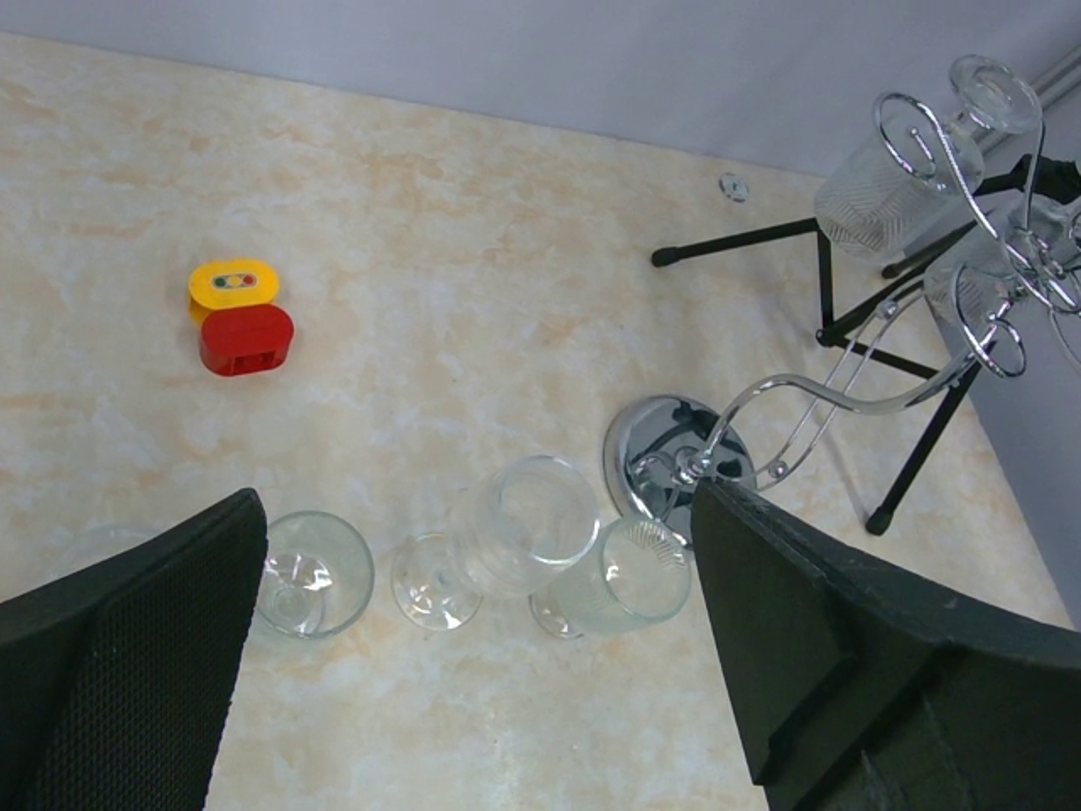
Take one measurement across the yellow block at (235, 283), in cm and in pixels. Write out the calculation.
Actual span: about 6.1 cm
Edge pixels: (192, 297), (274, 271)
Span in pixels = sqrt((274 - 192)^2 + (297 - 271)^2) = 86 px
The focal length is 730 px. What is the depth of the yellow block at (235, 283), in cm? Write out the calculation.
Distance from the camera = focal length * actual span / span in pixels = 730 * 6.1 / 86 = 51.8 cm
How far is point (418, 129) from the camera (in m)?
0.702
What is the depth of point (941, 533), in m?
0.737
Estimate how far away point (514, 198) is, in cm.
70.9
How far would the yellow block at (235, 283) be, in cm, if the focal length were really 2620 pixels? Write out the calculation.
Distance from the camera = focal length * actual span / span in pixels = 2620 * 6.1 / 86 = 185.8 cm
